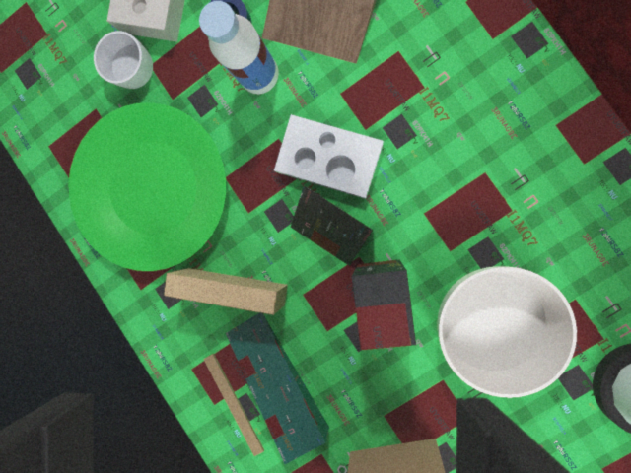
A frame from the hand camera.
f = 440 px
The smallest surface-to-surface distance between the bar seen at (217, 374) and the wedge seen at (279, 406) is 2.4cm.
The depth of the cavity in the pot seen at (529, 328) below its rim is 4.8cm.
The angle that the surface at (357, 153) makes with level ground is 0°.
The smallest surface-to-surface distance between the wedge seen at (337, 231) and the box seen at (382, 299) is 0.7cm.
